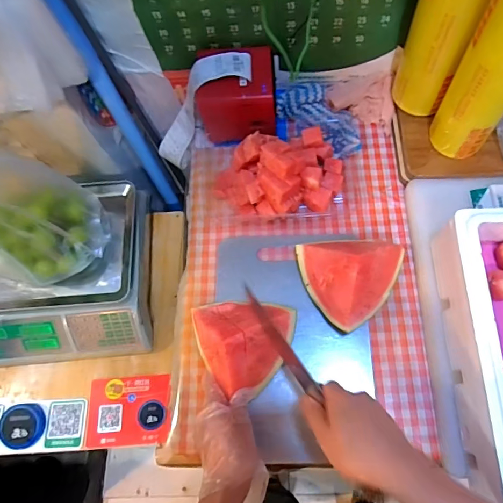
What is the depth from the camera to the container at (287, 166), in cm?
65.8
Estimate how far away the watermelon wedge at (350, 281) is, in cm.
58.6
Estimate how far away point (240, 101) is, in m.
0.64
